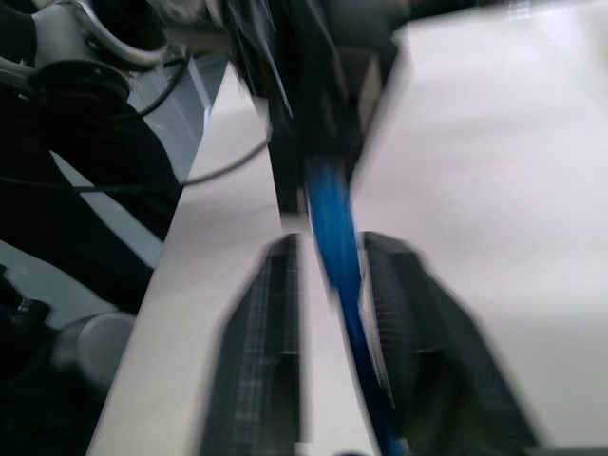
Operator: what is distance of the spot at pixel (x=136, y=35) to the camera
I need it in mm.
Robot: Depth: 254 millimetres.
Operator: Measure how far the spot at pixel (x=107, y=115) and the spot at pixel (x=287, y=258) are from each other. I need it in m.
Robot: My estimate is 0.283 metres.
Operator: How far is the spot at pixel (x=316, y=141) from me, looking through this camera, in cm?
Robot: That's 9.7 centimetres.
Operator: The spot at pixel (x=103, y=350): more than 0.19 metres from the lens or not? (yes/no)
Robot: Yes
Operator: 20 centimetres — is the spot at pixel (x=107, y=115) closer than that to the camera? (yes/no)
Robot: No
